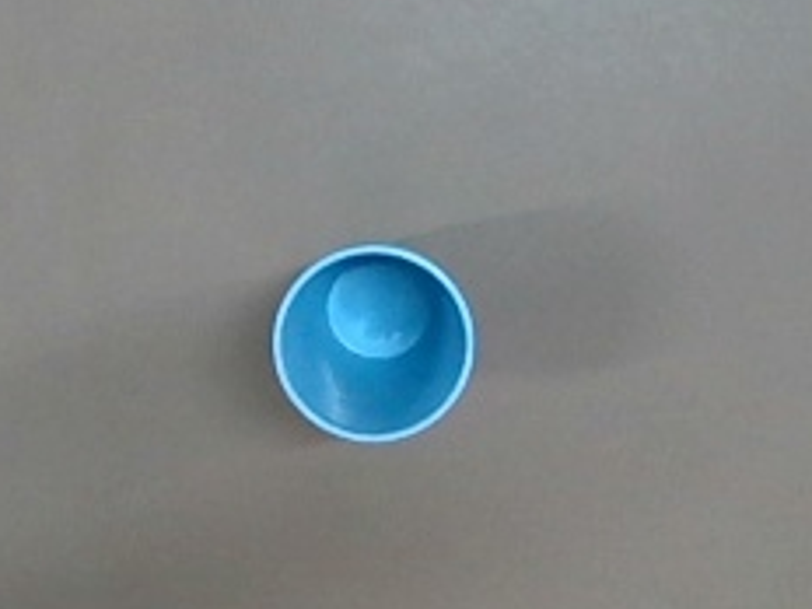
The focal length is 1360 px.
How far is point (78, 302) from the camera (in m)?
0.638
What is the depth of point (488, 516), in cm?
64.9
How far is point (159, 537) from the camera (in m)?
0.649
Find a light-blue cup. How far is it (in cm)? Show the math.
Pixel: (372, 330)
Endpoints: (274, 344), (474, 344)
Apparent size = 474 - 274 = 200 px
True size ~ 8.9 cm
Depth = focal length * true size / apparent size = 1360 * 8.9 / 200 = 60.5 cm
